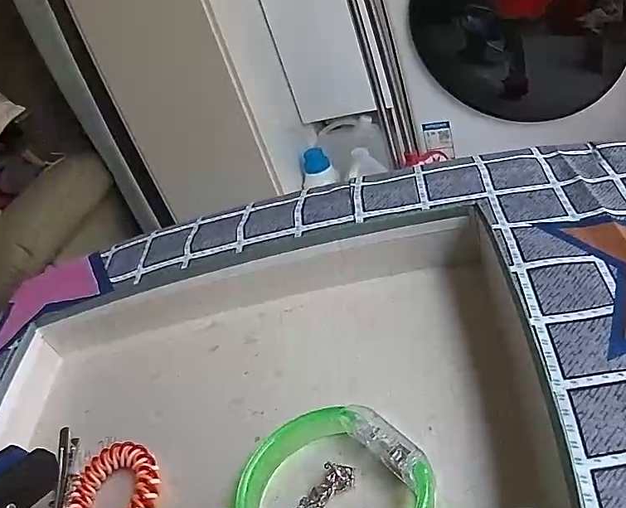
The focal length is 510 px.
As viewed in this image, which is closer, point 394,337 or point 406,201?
point 394,337

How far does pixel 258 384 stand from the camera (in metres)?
0.24

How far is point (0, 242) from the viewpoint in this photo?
84.3 centimetres

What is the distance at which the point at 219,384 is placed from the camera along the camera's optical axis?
249 millimetres

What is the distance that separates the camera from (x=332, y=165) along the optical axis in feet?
4.04

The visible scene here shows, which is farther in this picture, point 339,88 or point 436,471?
point 339,88

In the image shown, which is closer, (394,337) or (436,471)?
(436,471)

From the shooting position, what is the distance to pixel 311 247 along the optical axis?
0.885 feet

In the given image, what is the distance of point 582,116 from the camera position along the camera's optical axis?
42.47 inches

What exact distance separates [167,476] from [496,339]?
163 millimetres

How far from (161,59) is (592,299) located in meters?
0.90

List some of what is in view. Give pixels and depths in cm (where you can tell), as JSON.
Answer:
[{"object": "shallow tray", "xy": [255, 292], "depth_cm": 28.7}, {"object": "orange coiled bracelet", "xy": [112, 499]}, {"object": "green bangle", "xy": [334, 503]}, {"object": "silver hair clip", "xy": [62, 482]}]

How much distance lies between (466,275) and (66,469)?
23.2cm

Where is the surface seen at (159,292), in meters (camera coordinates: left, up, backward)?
(0.090, -0.019, -0.292)

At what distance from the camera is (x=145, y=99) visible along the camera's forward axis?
958 millimetres

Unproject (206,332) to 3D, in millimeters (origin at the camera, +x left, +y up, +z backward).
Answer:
(61, -43, -286)

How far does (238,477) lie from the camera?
0.655ft

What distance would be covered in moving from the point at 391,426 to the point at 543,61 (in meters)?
1.09
